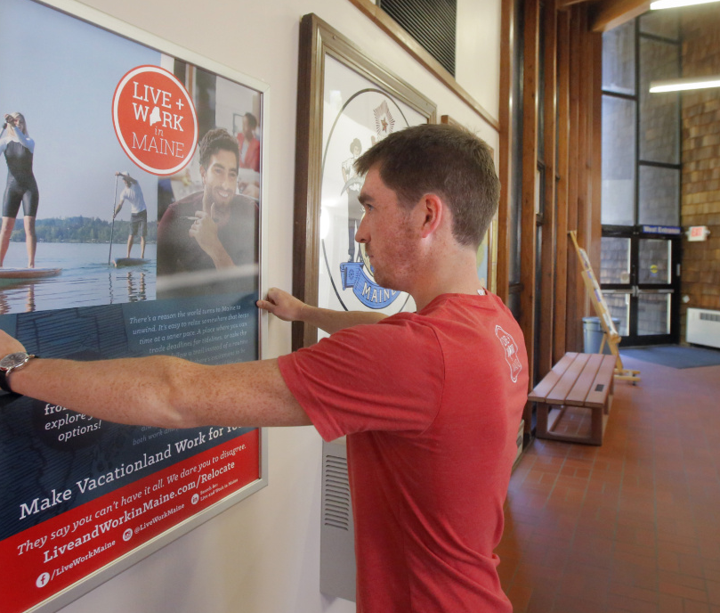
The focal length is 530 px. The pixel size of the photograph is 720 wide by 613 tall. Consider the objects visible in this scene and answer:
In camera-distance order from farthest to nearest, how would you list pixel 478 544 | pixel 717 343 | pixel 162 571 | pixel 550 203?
1. pixel 717 343
2. pixel 550 203
3. pixel 162 571
4. pixel 478 544

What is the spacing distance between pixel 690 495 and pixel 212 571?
3.62 metres

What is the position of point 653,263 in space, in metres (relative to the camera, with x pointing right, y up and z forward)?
(5.77, 0.86, 10.55)

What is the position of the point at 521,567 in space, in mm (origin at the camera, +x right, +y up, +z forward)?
(881, -1423, 2983)

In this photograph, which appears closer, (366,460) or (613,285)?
(366,460)

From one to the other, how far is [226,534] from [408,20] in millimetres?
2346

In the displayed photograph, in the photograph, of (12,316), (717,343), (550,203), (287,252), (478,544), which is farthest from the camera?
(717,343)

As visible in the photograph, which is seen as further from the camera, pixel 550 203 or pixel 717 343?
pixel 717 343

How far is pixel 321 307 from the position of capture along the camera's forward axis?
1.80 metres

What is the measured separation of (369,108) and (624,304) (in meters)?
9.56

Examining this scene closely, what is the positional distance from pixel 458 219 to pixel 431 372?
1.39 feet

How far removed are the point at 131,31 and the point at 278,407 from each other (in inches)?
32.2

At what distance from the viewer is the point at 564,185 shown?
709 cm

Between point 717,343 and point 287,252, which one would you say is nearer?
point 287,252

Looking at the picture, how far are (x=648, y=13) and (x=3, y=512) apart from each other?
1259cm

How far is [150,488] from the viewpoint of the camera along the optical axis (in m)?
1.19

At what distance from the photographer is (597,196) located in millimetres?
8804

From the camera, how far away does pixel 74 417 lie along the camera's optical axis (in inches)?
39.8

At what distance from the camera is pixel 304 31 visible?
5.51 ft

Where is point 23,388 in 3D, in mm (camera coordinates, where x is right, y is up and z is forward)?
(-492, -119, 780)

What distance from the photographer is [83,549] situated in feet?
3.42

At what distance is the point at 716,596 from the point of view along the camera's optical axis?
269 cm

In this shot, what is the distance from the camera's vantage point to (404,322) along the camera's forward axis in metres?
0.95
